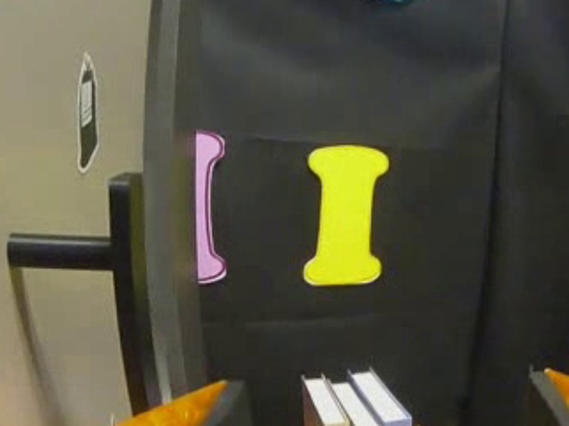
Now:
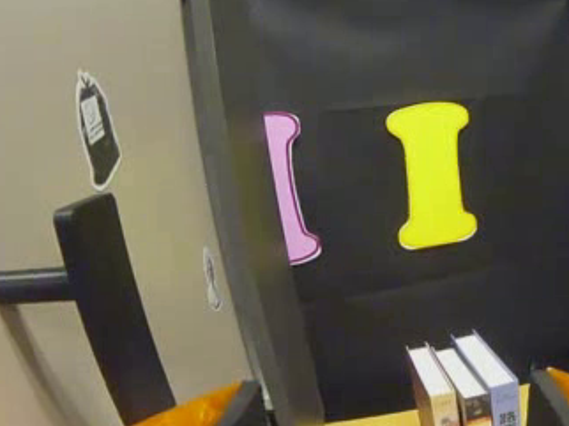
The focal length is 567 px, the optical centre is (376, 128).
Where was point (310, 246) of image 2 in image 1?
[216, 268]
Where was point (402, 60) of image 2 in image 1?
[332, 101]
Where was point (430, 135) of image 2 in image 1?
[349, 177]
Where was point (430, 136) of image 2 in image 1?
[348, 178]
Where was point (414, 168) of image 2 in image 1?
[328, 207]
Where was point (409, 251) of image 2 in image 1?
[311, 286]
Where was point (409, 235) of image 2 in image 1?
[314, 271]
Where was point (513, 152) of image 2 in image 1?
[426, 205]
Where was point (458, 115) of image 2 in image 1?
[378, 162]
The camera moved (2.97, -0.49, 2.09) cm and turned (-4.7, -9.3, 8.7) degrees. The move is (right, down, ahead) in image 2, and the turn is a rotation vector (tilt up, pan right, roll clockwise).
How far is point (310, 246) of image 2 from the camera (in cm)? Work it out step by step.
Same point in image 1: (216, 268)
Lens distortion: too large to triangulate
Depth ≈ 101.6 cm
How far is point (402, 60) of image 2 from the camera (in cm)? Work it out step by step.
Same point in image 1: (332, 101)
Lens distortion: too large to triangulate
Depth ≈ 107.3 cm
